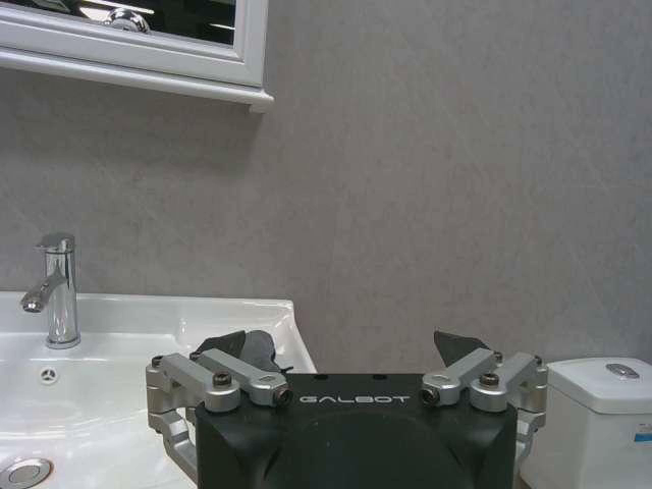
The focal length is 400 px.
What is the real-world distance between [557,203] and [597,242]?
6.86 inches

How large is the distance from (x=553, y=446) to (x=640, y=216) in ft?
2.08

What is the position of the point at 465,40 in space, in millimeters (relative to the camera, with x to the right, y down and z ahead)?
(300, -435, 821)

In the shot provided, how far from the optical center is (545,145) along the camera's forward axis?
918mm

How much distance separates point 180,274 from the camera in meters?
0.77

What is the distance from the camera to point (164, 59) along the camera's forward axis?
0.59 meters

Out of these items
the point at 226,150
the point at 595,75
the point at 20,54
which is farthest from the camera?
the point at 595,75

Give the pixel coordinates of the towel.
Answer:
[267,352]

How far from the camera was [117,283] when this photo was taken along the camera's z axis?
2.451 ft

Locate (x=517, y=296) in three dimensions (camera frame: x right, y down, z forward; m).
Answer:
(0.486, 0.121, 0.981)

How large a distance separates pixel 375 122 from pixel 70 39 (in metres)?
0.53

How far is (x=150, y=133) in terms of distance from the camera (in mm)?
709

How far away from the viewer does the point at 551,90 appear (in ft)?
2.93

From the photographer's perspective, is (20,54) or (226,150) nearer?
(20,54)

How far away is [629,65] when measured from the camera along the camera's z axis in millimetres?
932

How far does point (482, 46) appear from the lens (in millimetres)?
832

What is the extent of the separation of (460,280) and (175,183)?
2.169 ft

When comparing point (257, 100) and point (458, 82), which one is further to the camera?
point (458, 82)
